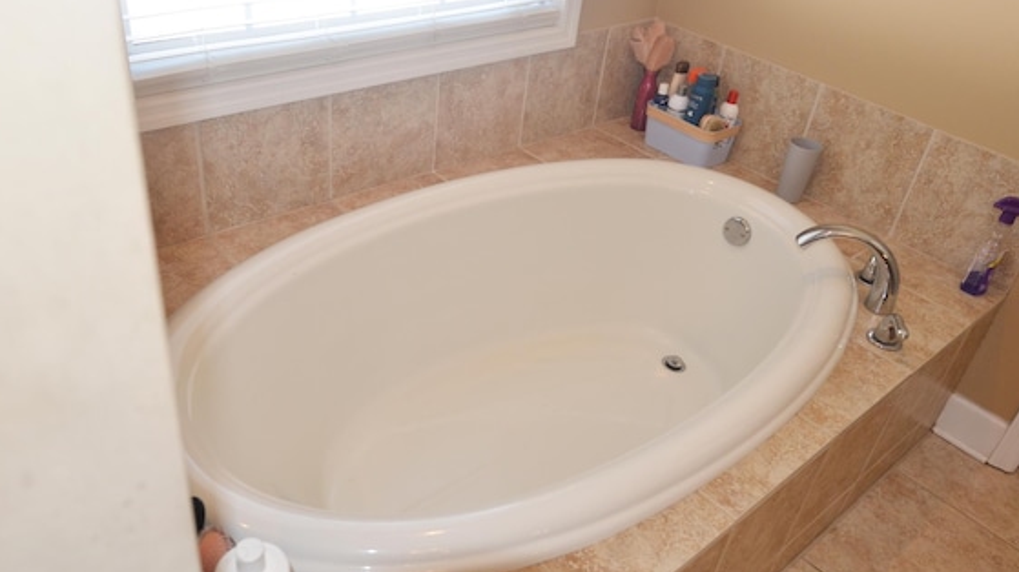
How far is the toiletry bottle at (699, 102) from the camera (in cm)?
216.8
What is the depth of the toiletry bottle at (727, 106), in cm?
216.8
